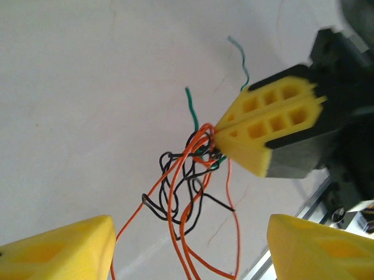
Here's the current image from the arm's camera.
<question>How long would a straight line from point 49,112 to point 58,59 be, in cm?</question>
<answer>5.4 cm.</answer>
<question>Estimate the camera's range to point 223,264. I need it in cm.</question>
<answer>27.6 cm.</answer>
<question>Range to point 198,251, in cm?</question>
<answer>26.5 cm.</answer>
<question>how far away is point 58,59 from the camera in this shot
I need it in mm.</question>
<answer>229 mm.</answer>
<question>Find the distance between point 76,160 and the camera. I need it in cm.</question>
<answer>22.3 cm.</answer>
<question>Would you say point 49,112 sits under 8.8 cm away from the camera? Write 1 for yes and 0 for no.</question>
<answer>0</answer>
